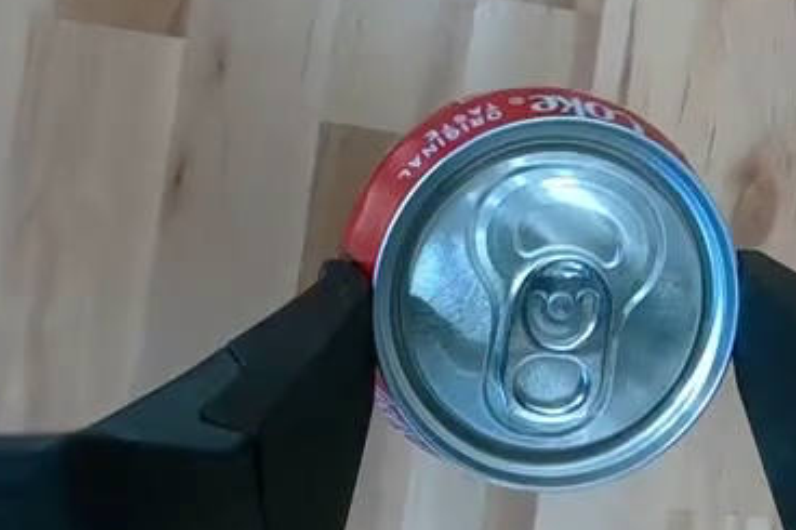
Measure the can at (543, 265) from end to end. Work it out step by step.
Real span ≈ 5.8 cm
Opposite edges: (507, 91), (588, 483)
Span in pixels = √((588 - 507)² + (483 - 91)²) = 400 px
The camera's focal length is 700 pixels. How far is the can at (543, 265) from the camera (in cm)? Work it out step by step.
Distance = focal length · real span / span in pixels = 700 · 5.8 / 400 = 10.2 cm
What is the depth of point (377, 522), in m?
0.228
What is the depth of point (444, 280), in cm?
9.7
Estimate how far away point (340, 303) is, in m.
0.089
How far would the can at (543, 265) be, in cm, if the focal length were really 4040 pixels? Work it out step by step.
Distance = focal length · real span / span in pixels = 4040 · 5.8 / 400 = 58.6 cm
